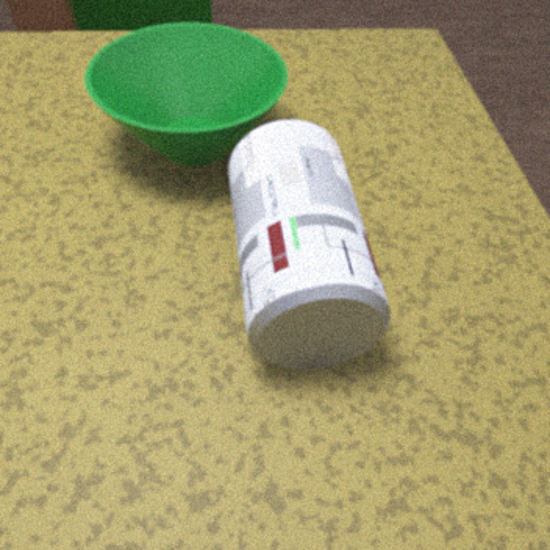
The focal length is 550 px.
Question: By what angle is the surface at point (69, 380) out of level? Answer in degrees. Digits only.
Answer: 0

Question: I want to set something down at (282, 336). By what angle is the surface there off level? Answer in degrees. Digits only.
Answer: 90

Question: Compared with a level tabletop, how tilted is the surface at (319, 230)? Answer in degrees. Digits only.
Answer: 4

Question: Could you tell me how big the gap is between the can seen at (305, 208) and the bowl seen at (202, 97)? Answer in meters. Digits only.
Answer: 0.01

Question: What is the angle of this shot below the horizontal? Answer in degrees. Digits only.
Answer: 51

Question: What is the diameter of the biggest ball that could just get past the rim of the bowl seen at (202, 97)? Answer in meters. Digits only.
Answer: 0.12

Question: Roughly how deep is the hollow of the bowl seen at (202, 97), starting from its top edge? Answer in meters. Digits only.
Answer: 0.05

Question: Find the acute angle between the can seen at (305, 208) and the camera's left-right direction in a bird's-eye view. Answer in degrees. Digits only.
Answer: 83

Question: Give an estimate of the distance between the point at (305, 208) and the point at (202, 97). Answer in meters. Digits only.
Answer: 0.18

